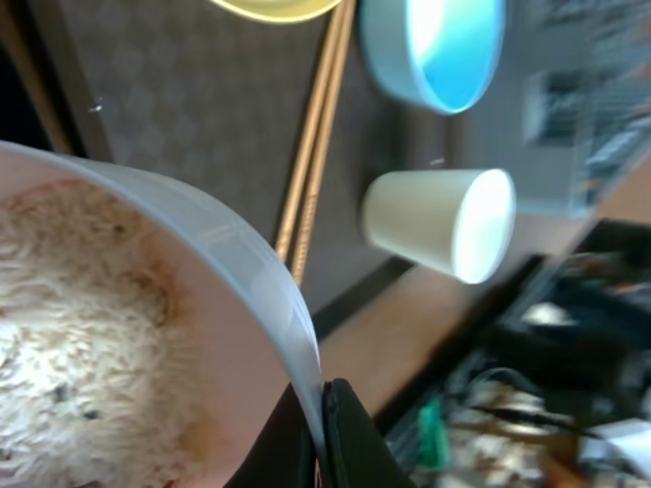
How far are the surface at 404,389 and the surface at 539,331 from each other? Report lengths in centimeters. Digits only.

17

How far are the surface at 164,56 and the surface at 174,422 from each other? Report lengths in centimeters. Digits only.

16

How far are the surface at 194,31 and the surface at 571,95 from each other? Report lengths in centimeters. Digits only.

30

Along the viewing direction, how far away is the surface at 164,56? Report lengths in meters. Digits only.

0.20

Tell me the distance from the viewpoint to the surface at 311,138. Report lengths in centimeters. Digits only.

27

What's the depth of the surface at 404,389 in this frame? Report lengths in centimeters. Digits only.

43

